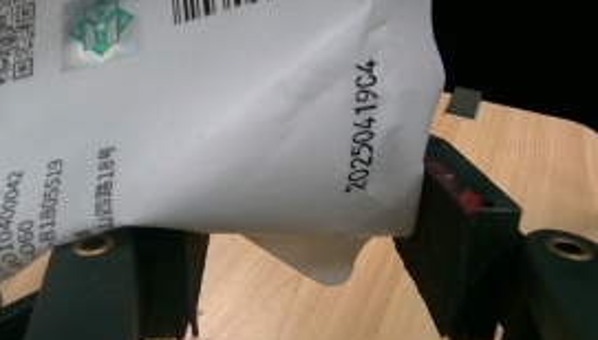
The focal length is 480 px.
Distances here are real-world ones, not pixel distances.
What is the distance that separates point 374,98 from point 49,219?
0.048 m

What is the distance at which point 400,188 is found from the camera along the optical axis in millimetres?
76

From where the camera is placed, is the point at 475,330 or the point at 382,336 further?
the point at 382,336

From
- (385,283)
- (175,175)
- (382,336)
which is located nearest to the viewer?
(175,175)

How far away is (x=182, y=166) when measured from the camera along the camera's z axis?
62mm

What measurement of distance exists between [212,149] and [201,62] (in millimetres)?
13

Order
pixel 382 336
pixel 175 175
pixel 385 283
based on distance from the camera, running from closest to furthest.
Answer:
pixel 175 175
pixel 382 336
pixel 385 283

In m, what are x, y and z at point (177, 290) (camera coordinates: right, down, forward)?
(-0.018, 0.018, 0.072)

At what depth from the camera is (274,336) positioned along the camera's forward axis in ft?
0.672

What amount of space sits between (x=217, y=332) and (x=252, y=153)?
0.527 feet

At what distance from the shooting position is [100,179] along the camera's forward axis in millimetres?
64

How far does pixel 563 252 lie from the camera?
0.225 ft

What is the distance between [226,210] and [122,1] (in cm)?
3.5

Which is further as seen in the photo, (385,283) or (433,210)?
(385,283)

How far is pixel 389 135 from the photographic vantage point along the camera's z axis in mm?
68

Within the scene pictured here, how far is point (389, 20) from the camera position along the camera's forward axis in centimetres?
6.3

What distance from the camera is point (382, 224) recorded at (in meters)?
0.079

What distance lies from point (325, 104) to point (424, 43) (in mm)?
17

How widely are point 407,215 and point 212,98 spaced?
0.039m

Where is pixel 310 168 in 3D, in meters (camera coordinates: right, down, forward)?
(0.001, 0.000, 0.066)

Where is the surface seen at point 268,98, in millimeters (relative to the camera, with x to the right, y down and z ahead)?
(-4, -9, 61)

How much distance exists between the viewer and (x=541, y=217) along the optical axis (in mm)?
278
